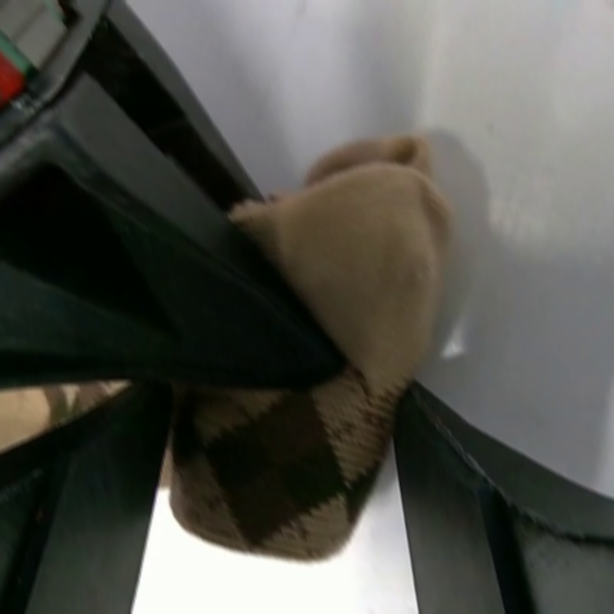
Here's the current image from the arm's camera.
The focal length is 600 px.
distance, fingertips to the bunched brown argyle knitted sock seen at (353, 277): 41 millimetres.
